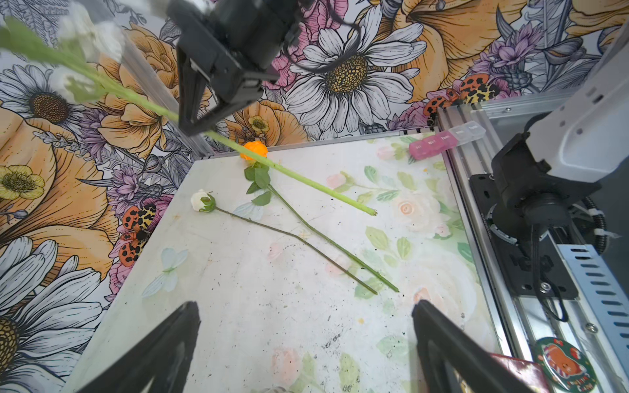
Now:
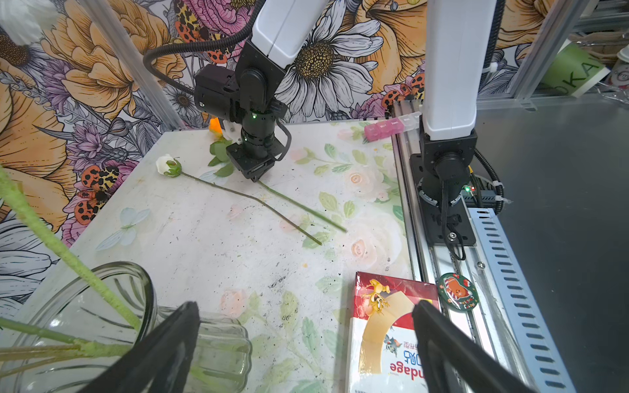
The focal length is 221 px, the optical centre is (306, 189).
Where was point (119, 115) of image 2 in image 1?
[152, 152]
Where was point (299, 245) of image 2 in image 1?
[350, 294]
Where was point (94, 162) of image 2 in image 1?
[132, 204]
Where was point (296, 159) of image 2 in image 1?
[335, 187]
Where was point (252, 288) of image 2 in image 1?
[304, 348]
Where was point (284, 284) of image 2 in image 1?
[340, 344]
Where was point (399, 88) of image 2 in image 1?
[445, 94]
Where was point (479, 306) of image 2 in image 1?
[598, 387]
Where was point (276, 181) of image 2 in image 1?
[315, 214]
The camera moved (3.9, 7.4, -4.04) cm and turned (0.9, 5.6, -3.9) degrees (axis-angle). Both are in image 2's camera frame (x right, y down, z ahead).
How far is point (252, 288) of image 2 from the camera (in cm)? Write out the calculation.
Same point in image 1: (304, 348)
Lens distortion: small, but non-square pixels can throw off triangulation
Estimated depth ≈ 37.0 cm
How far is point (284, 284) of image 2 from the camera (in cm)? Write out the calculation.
Same point in image 1: (340, 344)
Lens distortion: small, but non-square pixels can throw off triangulation
Estimated depth ≈ 36.5 cm
